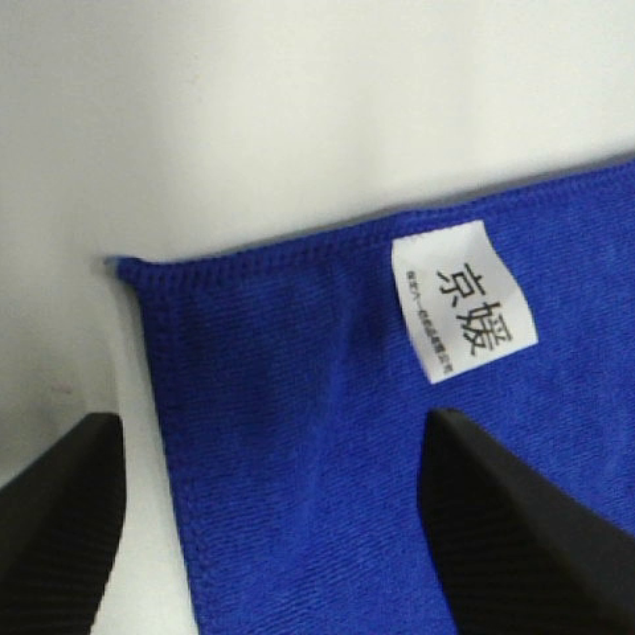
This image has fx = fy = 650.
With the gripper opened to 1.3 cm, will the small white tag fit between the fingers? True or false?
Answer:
False.
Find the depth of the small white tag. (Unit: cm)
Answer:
14.4 cm.
